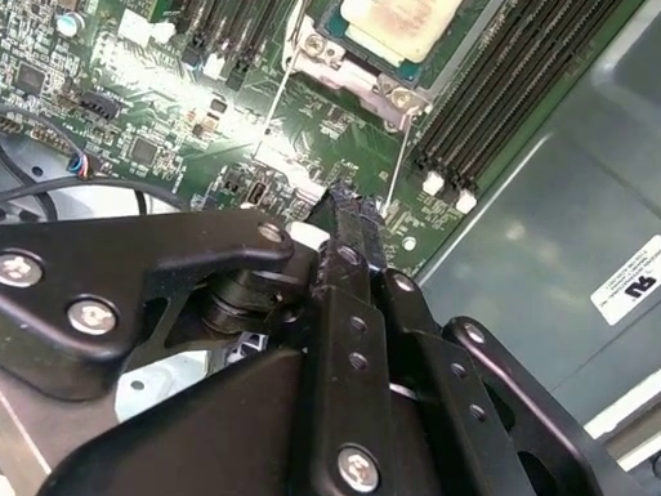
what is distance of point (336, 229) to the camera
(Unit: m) roughly 0.144m
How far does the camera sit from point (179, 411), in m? roughly 0.067m
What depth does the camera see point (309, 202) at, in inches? roughly 10.7in
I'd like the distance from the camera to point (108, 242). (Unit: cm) roughly 8.4cm
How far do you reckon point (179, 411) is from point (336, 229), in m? roughly 0.085m
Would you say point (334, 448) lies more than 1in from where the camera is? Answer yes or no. yes
